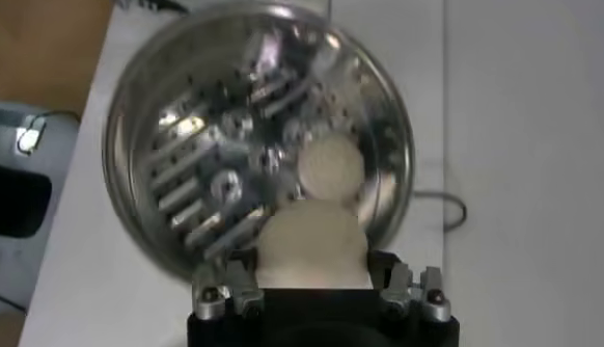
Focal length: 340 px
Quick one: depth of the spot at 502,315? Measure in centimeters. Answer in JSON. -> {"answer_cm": 56.3}
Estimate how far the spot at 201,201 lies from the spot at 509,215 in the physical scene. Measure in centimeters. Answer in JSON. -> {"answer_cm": 54.3}
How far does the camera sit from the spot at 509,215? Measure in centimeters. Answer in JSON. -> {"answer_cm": 61.3}
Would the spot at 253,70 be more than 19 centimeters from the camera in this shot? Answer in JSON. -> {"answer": true}
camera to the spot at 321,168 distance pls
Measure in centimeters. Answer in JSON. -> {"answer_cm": 36.0}
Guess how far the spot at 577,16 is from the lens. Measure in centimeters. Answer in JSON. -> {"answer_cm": 76.4}
